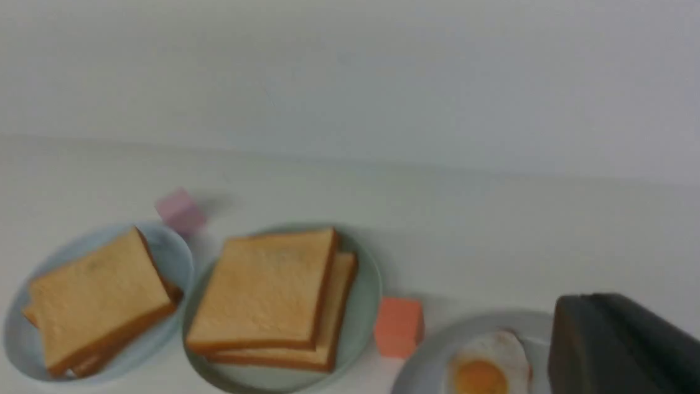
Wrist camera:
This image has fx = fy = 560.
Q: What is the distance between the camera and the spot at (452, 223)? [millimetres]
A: 580 mm
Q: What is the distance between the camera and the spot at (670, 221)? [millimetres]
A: 533 mm
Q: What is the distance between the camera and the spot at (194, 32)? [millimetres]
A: 598 mm
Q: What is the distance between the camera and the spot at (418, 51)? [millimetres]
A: 536 mm
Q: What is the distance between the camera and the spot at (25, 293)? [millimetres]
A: 590 mm
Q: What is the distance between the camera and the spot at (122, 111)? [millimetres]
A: 729 mm
